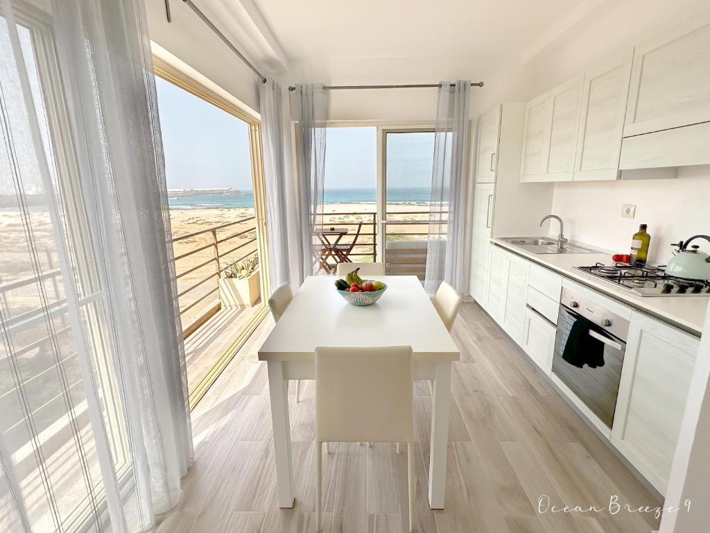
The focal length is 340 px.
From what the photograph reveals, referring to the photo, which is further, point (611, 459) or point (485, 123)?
point (485, 123)

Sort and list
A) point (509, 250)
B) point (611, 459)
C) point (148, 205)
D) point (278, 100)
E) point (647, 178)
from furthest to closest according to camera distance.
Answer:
1. point (278, 100)
2. point (509, 250)
3. point (647, 178)
4. point (611, 459)
5. point (148, 205)

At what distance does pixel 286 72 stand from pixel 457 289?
3.19m

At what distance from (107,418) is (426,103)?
399 centimetres

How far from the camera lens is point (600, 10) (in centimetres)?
260

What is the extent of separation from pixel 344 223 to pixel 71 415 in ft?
12.1

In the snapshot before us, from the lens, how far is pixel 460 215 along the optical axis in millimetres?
3953

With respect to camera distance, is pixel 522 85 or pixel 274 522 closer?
pixel 274 522

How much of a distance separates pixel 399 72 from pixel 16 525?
429 cm

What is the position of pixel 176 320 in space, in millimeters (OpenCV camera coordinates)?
(-858, 262, 1646)

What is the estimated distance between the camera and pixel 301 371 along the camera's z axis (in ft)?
4.64

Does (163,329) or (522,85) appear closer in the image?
(163,329)

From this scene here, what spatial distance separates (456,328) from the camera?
137 inches

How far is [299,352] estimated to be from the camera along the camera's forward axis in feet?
4.40

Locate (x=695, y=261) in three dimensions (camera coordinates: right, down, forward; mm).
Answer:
(1763, -23, 1771)

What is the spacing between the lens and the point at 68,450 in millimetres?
1041

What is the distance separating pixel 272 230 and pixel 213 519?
2660mm

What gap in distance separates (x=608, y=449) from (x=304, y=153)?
140 inches

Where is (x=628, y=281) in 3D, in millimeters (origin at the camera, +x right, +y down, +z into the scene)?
(1472, 80, 1843)

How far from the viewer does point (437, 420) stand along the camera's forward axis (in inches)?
56.3

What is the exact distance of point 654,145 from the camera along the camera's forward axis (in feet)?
6.06

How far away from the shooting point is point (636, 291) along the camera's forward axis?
168 centimetres

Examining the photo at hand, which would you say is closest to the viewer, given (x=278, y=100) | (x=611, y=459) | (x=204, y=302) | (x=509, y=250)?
(x=611, y=459)
